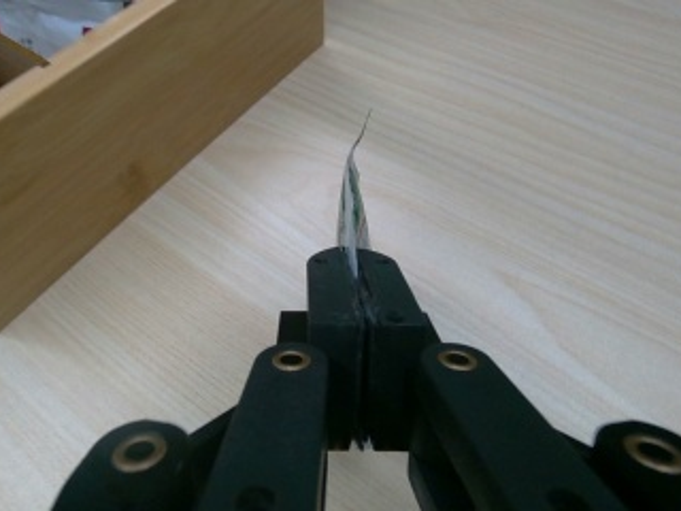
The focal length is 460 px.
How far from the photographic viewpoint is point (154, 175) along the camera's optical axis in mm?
211

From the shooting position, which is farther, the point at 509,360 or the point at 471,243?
the point at 471,243

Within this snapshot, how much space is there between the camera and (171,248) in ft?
0.662

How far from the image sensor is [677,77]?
265 mm

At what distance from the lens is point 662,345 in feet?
0.604

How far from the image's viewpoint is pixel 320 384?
67 millimetres

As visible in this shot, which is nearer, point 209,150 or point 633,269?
point 633,269

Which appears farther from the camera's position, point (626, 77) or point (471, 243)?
point (626, 77)

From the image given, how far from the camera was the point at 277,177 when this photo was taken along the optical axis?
0.223 metres

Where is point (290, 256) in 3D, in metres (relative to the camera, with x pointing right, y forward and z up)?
(-0.022, 0.201, 0.000)

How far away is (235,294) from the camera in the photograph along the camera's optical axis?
191 millimetres

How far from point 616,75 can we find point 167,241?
25.6cm

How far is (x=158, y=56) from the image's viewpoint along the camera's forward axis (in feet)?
0.588

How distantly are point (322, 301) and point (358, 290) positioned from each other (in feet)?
0.033

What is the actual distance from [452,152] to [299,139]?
0.253 feet

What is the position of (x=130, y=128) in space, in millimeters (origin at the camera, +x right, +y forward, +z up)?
(-87, 185, 53)

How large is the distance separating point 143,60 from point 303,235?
0.095 m

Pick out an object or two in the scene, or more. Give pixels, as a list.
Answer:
- sachet (352, 209)
